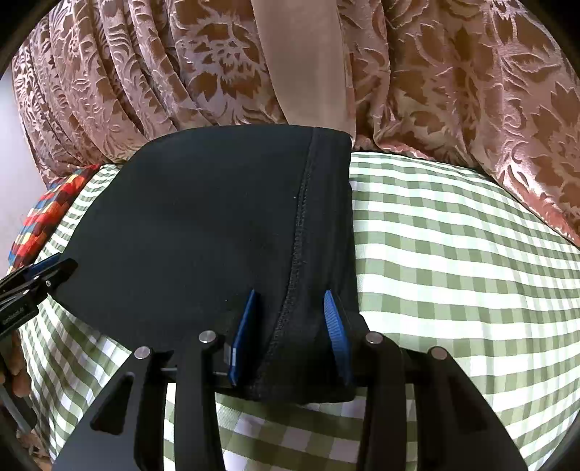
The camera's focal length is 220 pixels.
the camera and the surface at [444, 282] more than 0.1 m apart? Write 1 for yes and 0 for no. 1
For the log: distance between the surface at [143, 208] and the surface at [432, 355]? Reply in plain English. I get 0.205 m.
Depth to the surface at [143, 208], please. Reply in plain English. 0.151 m or so.
Quick one: depth of the surface at [354, 102]? Reply in plain English. That's 0.236 m.
Of the surface at [432, 355] and the surface at [219, 88], which is a longer way from the camera? Reply in plain English. The surface at [219, 88] is further away.
Quick one: depth of the surface at [270, 274]? Reply in plain English. Close to 0.106 m.
